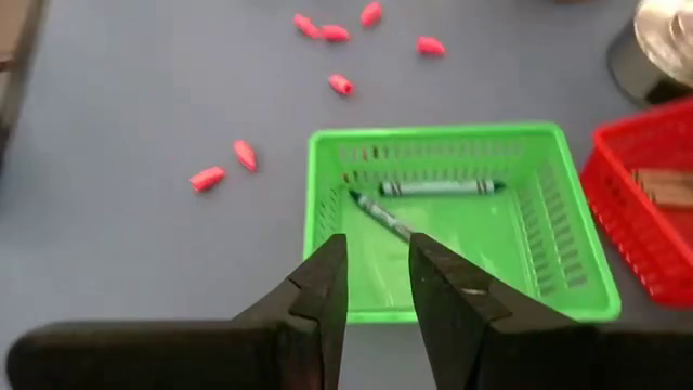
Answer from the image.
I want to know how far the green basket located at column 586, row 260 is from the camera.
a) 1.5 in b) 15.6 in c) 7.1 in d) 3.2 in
c
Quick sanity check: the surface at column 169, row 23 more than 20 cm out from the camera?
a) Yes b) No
a
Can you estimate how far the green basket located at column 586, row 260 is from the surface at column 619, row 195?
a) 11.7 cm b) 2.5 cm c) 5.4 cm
c
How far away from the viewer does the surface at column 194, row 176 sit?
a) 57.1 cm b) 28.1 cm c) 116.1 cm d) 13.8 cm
b
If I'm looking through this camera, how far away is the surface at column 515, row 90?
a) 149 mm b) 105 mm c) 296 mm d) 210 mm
c
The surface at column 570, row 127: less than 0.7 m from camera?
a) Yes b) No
a
